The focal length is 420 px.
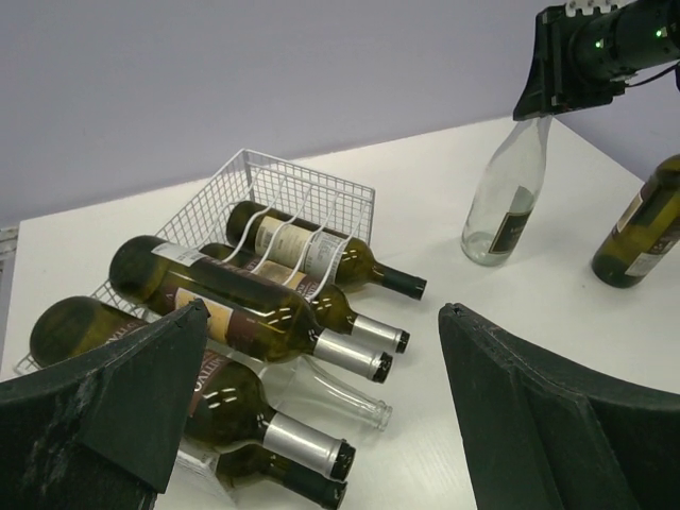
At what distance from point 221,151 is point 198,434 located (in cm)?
55.9

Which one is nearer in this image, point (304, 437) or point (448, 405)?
point (304, 437)

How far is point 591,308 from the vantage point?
1.975 ft

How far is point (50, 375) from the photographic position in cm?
8.4

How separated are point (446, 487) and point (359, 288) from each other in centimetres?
27.9

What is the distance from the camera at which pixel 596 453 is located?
0.06 m

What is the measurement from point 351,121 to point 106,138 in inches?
16.94

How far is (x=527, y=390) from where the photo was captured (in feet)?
0.27

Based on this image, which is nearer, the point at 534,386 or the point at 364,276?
the point at 534,386

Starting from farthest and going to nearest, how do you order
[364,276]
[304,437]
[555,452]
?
[364,276] > [304,437] > [555,452]

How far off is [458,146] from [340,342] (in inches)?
24.99

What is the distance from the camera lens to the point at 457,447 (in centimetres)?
46.7

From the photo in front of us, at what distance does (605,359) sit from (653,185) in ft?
0.77

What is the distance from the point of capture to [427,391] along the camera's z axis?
1.673 feet

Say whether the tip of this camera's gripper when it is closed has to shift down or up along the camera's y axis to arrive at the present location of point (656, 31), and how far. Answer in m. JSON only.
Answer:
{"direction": "up", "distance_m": 0.203}

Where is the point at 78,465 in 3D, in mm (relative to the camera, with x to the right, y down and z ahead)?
(-49, 38, 76)

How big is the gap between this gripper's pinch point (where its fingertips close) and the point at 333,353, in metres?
0.24

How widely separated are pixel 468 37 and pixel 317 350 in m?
0.70

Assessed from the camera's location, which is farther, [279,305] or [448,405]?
[448,405]

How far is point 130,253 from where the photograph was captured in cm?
41.1

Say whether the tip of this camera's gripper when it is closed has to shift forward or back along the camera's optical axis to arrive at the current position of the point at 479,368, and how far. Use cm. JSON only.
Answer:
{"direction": "back", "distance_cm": 4.0}

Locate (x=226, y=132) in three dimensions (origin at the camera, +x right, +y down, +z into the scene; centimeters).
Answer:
(-20.4, -22.5, 73.1)

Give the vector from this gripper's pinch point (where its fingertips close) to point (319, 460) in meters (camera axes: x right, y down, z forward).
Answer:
(-0.011, 0.132, 0.162)

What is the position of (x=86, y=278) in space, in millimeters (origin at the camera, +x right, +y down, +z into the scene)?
(-378, 28, 609)

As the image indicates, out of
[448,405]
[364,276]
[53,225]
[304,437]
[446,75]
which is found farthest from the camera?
[446,75]

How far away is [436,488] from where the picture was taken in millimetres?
439

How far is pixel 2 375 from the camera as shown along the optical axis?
1.663ft
